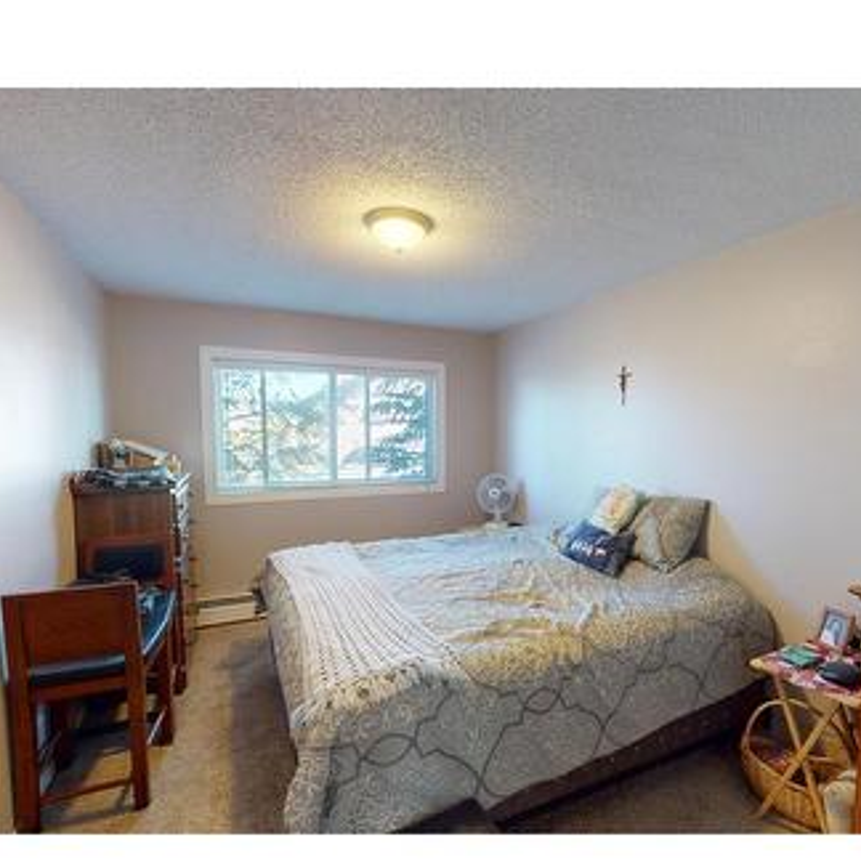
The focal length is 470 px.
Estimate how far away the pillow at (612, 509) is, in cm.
268.1
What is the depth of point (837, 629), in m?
1.770
